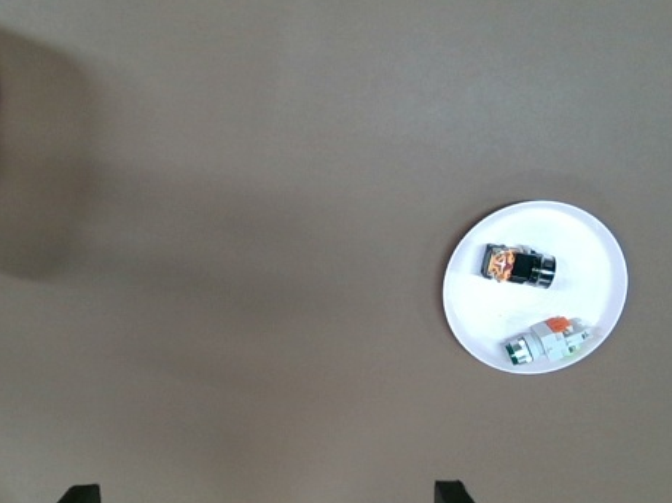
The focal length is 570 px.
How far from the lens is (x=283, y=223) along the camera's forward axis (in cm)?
60.9

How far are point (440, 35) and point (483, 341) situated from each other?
1.039ft

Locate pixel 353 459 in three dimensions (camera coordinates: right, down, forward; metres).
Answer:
(0.021, 0.248, 0.658)

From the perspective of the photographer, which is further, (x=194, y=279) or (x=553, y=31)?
(x=194, y=279)

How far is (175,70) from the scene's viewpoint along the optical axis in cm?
58.3

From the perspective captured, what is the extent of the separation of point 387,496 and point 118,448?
0.335 m

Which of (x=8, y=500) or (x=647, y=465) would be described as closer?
(x=647, y=465)

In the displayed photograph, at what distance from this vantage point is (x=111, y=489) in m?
0.683

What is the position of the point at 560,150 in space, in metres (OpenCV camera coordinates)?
(0.223, -0.100, 0.582)

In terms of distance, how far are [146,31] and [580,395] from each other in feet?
1.986

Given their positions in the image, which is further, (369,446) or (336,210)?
(369,446)

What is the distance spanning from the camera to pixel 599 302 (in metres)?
0.602

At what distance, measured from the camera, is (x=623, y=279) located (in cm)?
58.8

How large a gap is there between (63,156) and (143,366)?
25.3 cm

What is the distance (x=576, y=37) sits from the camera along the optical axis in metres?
0.561

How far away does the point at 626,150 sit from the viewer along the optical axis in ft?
1.900

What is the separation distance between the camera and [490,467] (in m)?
0.651

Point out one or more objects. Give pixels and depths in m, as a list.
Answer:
- switch (521, 266): 0.571 m
